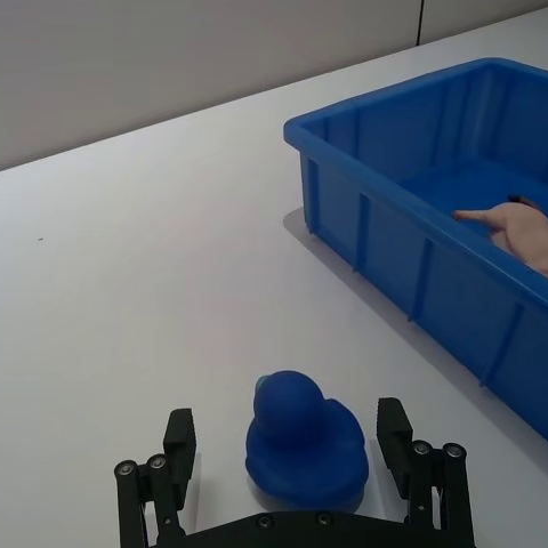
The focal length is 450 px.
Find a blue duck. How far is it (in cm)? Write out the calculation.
Location: (304, 446)
Edges: (247, 438), (364, 442)
Size in the image = √((364 - 247)² + (442 - 438)²) = 117 px
Physical size ≈ 4.4 cm
Distance from the camera = focal length × physical size / size in the image = 450 × 4.4 / 117 = 16.9 cm
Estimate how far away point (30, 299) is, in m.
0.27
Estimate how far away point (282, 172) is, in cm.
36.0
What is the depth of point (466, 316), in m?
0.19
